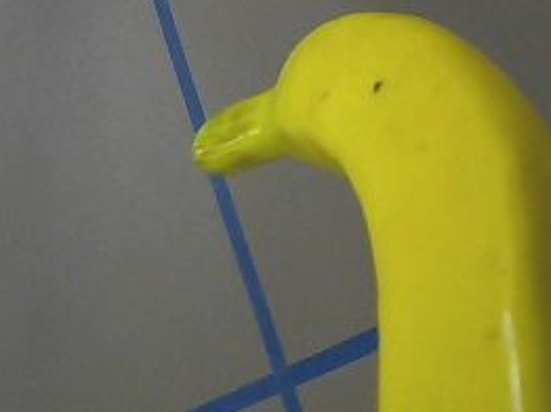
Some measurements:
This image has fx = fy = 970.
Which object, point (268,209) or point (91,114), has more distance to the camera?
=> Point (91,114)
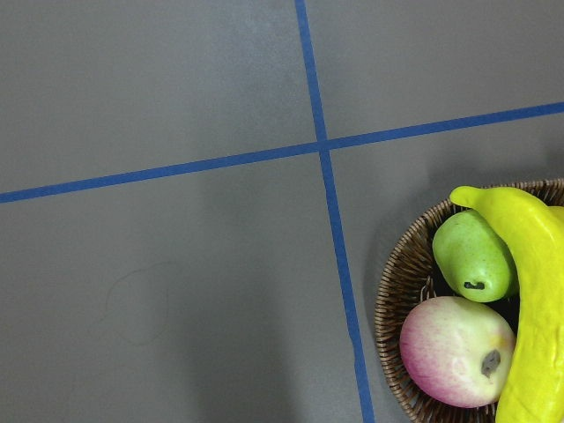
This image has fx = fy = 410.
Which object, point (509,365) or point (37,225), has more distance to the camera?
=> Point (37,225)
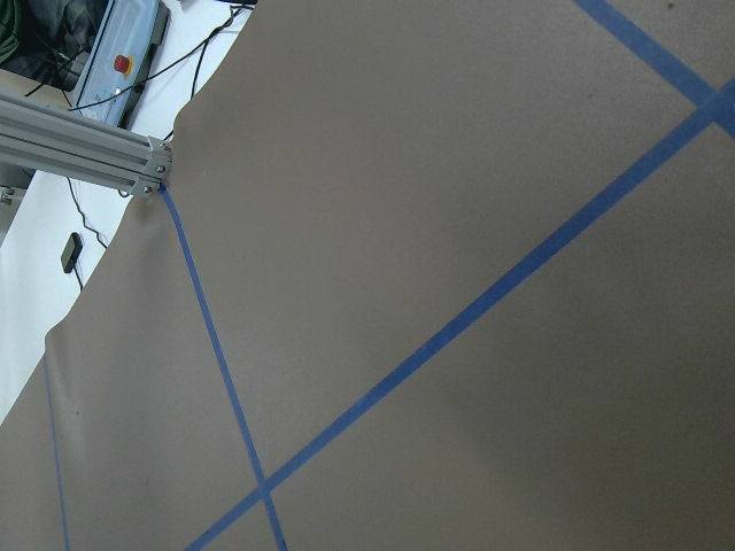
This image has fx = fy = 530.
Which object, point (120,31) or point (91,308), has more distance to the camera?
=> Point (120,31)
